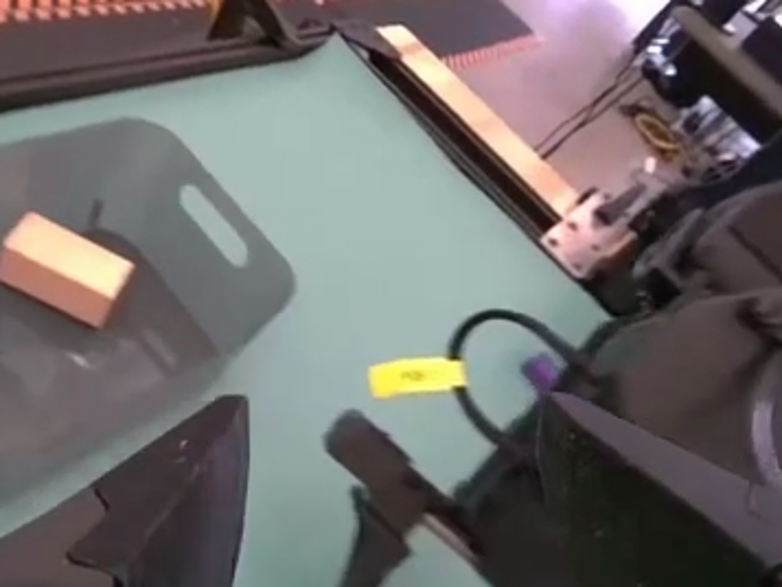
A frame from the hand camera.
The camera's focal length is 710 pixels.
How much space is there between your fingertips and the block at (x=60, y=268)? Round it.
I estimate 30 centimetres.
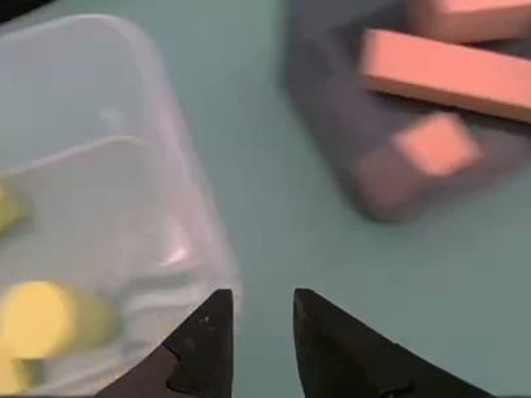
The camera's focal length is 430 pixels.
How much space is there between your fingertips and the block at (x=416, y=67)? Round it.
I estimate 19 centimetres.
